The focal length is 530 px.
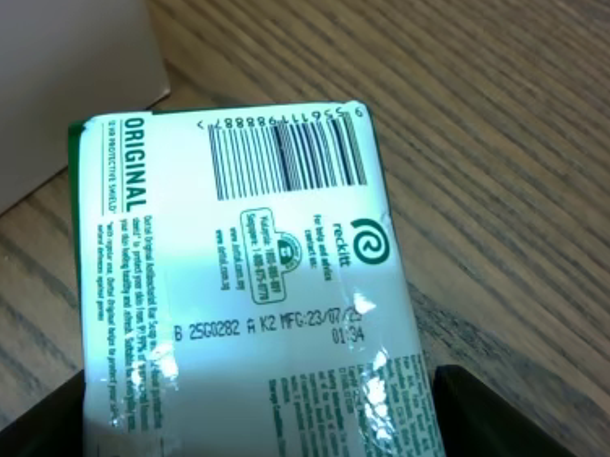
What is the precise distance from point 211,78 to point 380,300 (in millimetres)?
72

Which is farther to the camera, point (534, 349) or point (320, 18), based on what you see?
point (320, 18)

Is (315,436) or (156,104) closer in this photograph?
(315,436)

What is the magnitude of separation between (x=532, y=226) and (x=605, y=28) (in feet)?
0.201

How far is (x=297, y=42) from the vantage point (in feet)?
0.425

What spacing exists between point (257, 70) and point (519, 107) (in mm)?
64

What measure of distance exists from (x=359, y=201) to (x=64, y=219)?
0.218 ft

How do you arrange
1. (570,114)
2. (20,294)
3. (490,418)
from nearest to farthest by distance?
(490,418) < (20,294) < (570,114)

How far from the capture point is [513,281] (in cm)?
11.6

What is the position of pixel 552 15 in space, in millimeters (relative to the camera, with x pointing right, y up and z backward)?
(65, 56, -139)

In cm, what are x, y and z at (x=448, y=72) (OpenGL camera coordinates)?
(3.5, 3.9, -13.1)

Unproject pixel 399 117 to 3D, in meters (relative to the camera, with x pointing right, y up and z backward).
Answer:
(0.022, 0.026, -0.126)

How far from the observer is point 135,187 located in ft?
0.269

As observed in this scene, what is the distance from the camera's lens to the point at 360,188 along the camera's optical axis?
85mm

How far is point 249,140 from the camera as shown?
0.086 meters

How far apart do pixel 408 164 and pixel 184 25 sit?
6.5 cm

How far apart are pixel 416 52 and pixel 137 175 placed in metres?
0.082

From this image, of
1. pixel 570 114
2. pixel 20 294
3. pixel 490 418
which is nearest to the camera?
pixel 490 418

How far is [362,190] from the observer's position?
0.280ft

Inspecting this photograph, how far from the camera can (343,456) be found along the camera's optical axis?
2.91 inches

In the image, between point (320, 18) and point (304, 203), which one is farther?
point (320, 18)

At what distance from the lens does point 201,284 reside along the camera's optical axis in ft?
0.257

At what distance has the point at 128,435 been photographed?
7.1 cm
